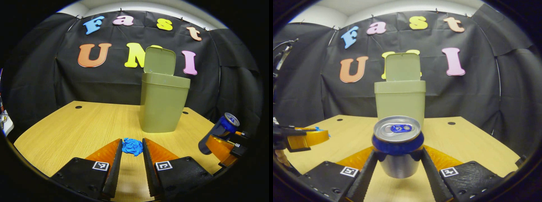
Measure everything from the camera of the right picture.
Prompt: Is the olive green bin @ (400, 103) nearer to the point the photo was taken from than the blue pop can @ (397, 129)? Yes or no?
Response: No.

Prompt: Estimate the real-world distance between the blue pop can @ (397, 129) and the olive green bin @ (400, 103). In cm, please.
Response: Around 26 cm.

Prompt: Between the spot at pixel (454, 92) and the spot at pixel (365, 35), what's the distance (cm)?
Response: Around 113 cm.

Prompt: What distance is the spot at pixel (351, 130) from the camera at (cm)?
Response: Around 52 cm.

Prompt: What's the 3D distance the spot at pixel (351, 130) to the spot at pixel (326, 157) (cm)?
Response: Around 30 cm.

